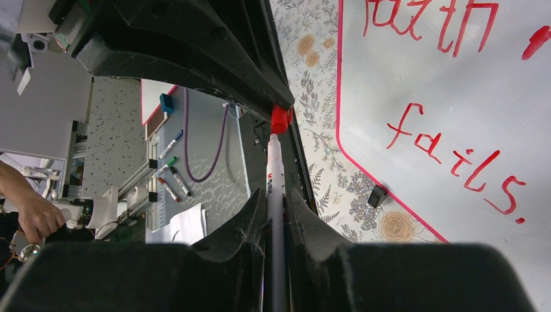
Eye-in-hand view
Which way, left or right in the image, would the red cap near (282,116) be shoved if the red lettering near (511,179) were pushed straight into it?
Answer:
left
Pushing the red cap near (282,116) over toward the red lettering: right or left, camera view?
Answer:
right
